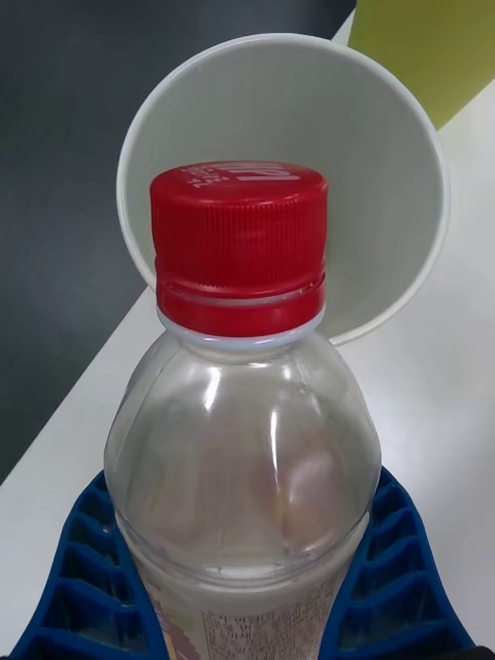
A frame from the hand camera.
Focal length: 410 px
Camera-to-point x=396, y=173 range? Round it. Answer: Approx. 30 centimetres.
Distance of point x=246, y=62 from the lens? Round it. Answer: Approx. 27 centimetres.
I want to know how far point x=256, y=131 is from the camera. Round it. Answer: Approx. 35 centimetres.
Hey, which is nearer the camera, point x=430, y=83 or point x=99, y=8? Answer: Point x=430, y=83.
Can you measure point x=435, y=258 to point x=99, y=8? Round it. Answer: Approx. 139 centimetres.
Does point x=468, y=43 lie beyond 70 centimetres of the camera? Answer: No.
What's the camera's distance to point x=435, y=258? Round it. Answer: Approx. 25 centimetres.
